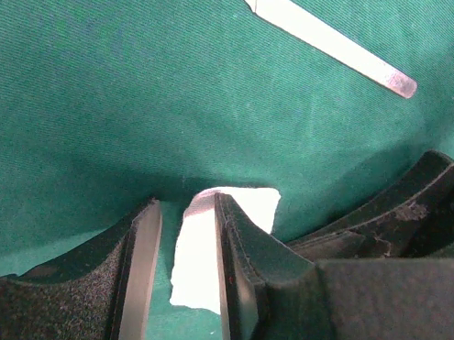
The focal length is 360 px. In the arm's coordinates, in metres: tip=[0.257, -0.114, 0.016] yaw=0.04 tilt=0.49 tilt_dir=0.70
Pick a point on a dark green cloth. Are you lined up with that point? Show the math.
Dark green cloth: at (88, 78)
Spot straight below the gripper: (184, 199)
Error right in the image ~ -0.030 m
Error up in the image ~ 0.058 m
Image right, in the arm's axes = (cos(yaw), sin(yaw)) = (cos(0.04), sin(0.04)) = (0.999, 0.040)
Image up, in the arm's axes = (-sin(yaw), cos(yaw)) = (-0.040, 0.999)
Move = error right * image right + error up * image up = -0.030 * (0.999, 0.040) + 0.058 * (-0.040, 0.999) = (-0.032, 0.057) m
Goal = tip + move = (0.257, -0.114) + (-0.032, 0.057) = (0.225, -0.057) m
Length of the move = sqrt((-0.032)**2 + 0.057**2) = 0.065 m
Lined up (within 0.02 m)? 0.065 >= 0.02, so no
